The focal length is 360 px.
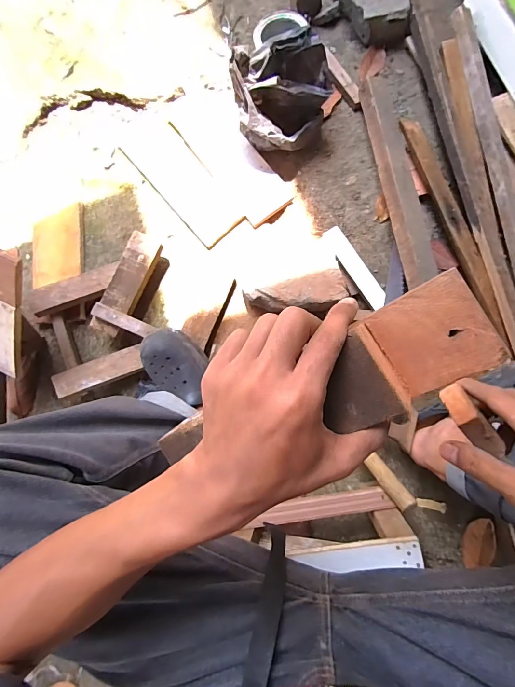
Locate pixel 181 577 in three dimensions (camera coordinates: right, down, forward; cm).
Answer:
(-7.7, 23.4, 35.9)

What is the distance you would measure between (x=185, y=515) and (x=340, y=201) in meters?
0.76

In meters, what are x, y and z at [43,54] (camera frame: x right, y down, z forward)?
(-0.555, -0.749, 0.930)

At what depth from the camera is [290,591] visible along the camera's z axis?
1.299 ft

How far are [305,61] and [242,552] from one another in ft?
2.80

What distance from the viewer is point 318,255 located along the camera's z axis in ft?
2.47

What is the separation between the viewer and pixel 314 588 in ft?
1.32

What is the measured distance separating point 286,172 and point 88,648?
2.806 feet

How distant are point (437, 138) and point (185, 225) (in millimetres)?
585

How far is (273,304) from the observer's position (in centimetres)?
73.2

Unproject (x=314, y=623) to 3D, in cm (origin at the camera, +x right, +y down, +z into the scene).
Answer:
(6.0, 29.3, 37.6)

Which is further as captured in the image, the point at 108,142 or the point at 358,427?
the point at 108,142

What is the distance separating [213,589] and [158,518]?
7.62 inches

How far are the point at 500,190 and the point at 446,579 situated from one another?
0.71m

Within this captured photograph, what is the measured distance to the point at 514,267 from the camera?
2.369 ft

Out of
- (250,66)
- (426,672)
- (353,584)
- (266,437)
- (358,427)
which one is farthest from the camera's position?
(250,66)

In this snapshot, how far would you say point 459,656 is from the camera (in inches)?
13.27

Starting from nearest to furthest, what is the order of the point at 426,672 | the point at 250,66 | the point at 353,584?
1. the point at 426,672
2. the point at 353,584
3. the point at 250,66

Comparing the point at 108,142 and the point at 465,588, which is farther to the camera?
the point at 108,142

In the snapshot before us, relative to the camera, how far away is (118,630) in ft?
1.16

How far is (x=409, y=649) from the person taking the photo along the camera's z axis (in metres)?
0.36

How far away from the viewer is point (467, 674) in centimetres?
33.4

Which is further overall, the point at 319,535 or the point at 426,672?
the point at 319,535
